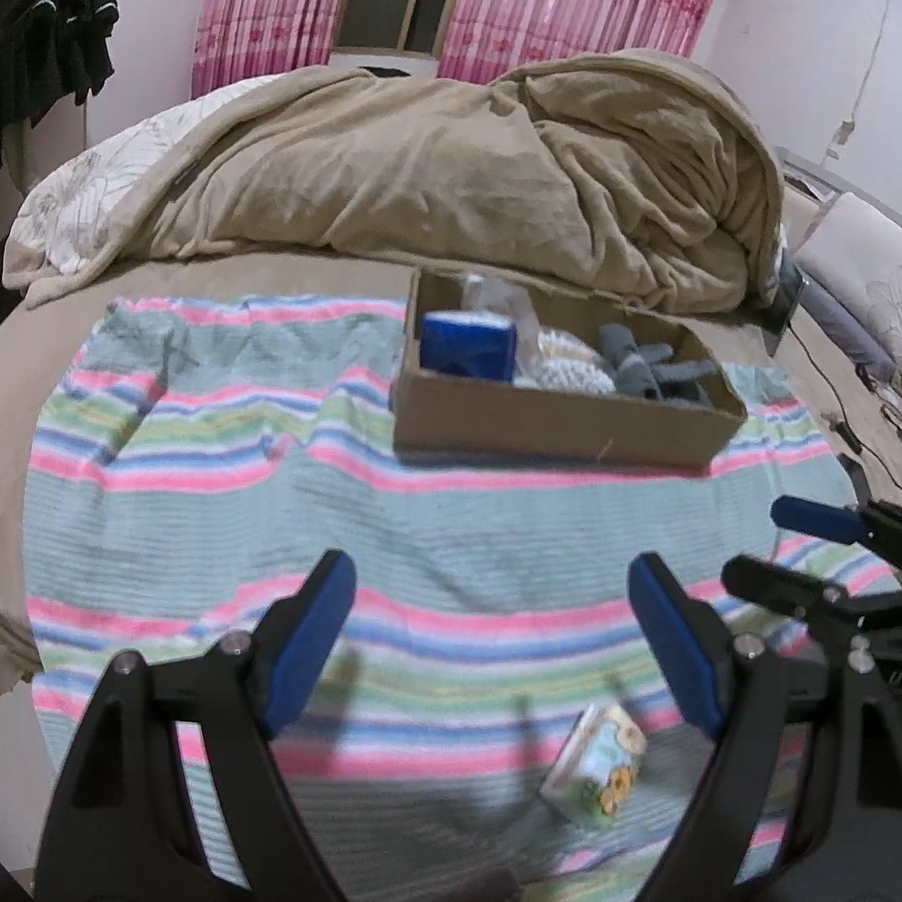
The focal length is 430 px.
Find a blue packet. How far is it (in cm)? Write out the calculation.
Position in the image: (467, 345)
Edges: (419, 340), (516, 349)
Size in pixels = sqrt((516 - 419)**2 + (349 - 340)**2) = 97 px
Actual size ~ 5.9 cm
Depth = focal length * actual size / size in pixels = 430 * 5.9 / 97 = 26.2 cm
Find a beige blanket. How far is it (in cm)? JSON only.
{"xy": [457, 181], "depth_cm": 43.0}
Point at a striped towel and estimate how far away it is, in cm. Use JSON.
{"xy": [214, 486], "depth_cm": 22.8}
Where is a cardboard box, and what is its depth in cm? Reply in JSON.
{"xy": [554, 424], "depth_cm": 26.5}
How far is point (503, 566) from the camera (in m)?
0.238
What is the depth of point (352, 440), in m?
0.249
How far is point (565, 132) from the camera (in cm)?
47.1
